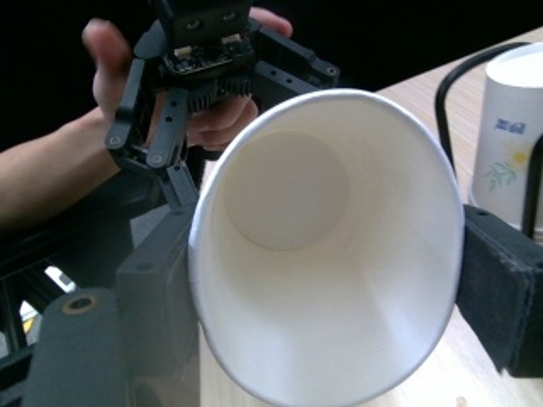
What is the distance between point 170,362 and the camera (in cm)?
6.8

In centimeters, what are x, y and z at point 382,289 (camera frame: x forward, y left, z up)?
(10.4, -3.2, -2.5)

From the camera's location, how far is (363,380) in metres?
0.085

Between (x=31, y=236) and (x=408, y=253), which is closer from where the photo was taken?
(x=408, y=253)

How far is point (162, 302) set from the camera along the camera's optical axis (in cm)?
6.6

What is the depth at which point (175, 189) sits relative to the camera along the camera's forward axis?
6.73 inches

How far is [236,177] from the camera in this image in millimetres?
140

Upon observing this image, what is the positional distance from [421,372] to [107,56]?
0.257 metres

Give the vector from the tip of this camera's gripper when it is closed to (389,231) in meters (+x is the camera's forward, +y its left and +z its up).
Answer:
(0.001, -0.021, -0.002)

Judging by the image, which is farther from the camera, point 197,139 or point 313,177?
point 197,139

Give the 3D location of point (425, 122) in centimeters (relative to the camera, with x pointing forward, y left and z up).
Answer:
(41.6, -17.8, 9.4)

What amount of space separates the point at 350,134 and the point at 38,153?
0.366 m

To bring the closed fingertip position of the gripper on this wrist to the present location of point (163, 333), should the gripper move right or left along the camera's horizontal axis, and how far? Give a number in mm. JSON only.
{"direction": "left", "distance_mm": 35}

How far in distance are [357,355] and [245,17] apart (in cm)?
18.1

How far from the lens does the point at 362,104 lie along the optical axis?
7.8 centimetres

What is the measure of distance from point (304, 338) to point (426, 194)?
1.92 inches

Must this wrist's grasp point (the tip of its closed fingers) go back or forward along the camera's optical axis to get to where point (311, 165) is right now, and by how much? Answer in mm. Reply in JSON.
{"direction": "forward", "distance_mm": 25}

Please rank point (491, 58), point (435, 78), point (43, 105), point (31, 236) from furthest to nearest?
point (43, 105)
point (435, 78)
point (31, 236)
point (491, 58)

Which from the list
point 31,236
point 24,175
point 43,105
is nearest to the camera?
point 24,175

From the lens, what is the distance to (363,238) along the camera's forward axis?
131mm

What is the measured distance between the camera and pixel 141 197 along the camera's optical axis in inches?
16.03

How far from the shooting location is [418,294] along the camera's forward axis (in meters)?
0.092

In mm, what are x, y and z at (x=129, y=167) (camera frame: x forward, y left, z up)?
(187, 70, 18)

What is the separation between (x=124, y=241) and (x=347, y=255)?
14.58 inches

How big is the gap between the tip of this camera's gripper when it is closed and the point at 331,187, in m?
0.035

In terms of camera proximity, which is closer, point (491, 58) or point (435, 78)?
point (491, 58)

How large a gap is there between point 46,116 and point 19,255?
27.99 inches
